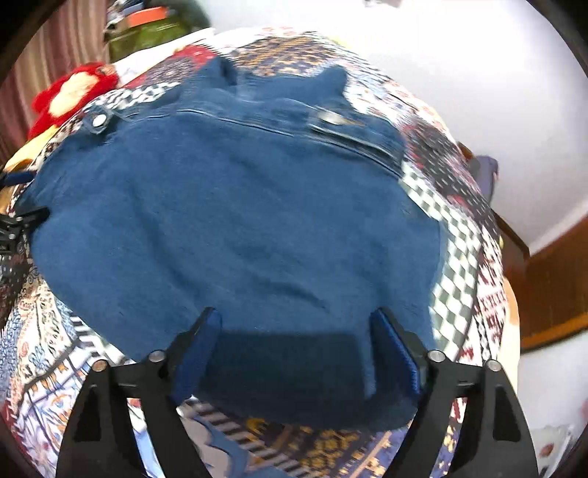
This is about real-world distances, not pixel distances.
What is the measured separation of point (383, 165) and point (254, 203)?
0.349ft

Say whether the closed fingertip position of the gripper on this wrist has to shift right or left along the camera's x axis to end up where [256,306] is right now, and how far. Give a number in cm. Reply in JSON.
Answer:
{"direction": "left", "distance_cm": 2.3}

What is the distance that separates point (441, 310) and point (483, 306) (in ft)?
0.240

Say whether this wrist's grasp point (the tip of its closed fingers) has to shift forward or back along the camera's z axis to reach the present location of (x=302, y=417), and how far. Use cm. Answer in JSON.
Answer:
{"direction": "back", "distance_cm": 2.3}

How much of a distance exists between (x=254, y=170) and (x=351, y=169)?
0.070 m

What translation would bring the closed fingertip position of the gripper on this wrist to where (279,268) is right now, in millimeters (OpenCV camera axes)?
(-11, -24, 4)

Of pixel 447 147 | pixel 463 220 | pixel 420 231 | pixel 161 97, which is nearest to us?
pixel 420 231

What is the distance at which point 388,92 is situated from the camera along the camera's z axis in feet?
1.295

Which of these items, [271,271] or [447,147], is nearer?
[271,271]

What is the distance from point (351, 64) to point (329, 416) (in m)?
0.601

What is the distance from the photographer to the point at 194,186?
145 millimetres

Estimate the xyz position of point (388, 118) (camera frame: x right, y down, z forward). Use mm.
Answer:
(131, -185, 264)

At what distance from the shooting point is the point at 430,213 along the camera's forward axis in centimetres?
22.2

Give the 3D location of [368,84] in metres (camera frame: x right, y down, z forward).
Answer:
(0.154, -0.351, 0.374)

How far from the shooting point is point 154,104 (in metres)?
0.201

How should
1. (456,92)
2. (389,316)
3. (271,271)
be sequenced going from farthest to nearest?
(456,92) > (271,271) > (389,316)

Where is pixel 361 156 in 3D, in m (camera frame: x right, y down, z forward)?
(0.050, -0.070, 0.158)

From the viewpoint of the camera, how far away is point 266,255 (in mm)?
136

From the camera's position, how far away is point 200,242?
135mm

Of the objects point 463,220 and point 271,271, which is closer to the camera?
point 271,271

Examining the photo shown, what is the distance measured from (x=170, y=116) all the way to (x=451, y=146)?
1.571 feet

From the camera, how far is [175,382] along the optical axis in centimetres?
5.7

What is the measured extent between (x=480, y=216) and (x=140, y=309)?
1.351 feet

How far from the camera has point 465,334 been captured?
0.163m

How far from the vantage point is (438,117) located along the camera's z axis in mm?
419

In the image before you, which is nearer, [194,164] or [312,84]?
[194,164]

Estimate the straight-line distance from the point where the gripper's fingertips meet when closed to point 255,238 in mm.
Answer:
51
